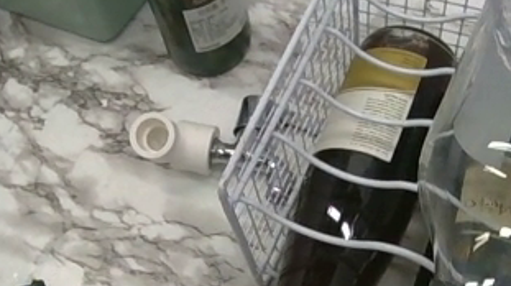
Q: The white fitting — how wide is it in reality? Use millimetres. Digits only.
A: 32
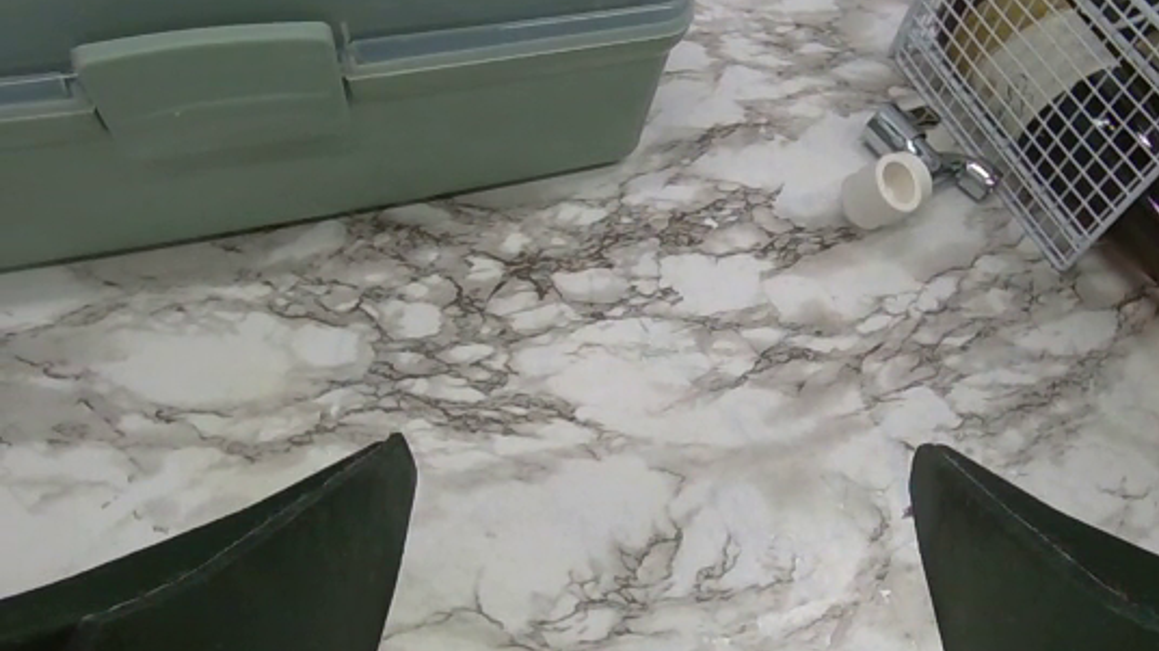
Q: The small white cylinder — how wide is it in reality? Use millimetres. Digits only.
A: 33
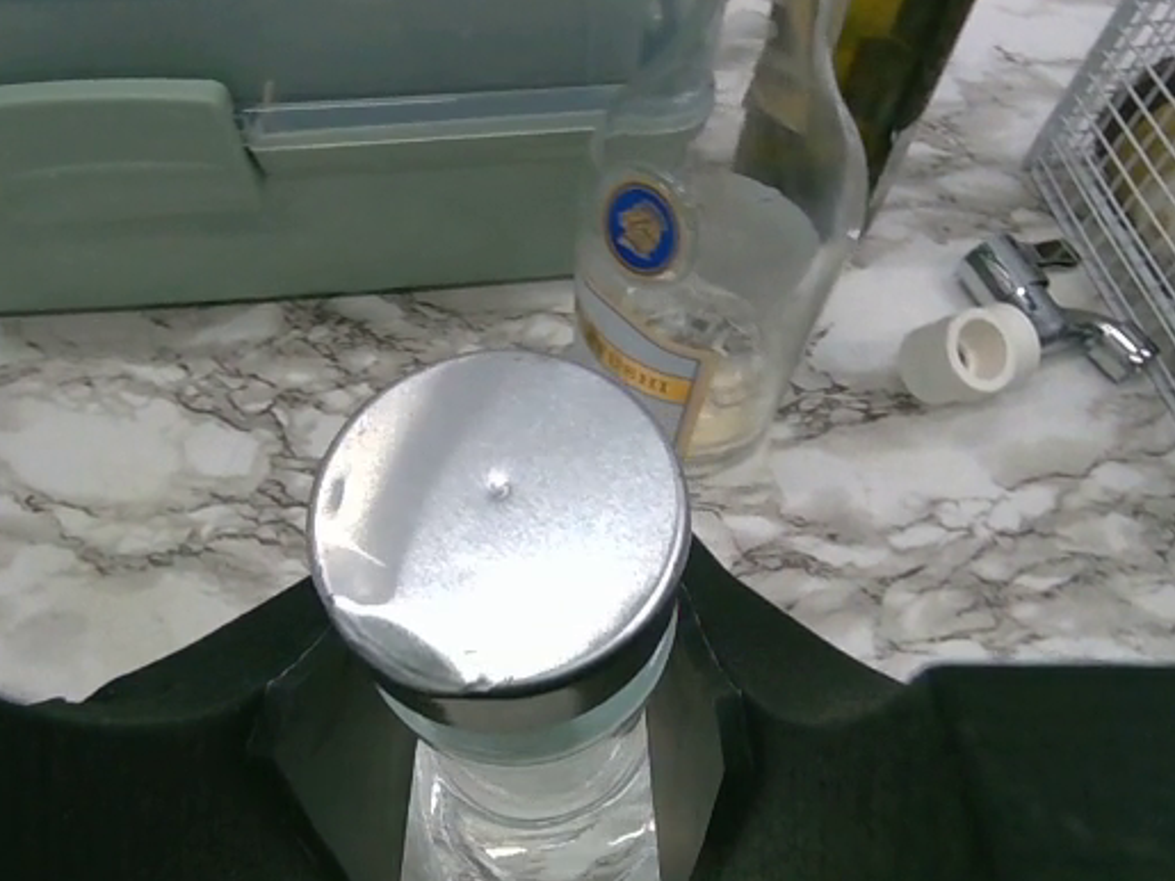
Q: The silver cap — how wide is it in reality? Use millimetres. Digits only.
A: 33
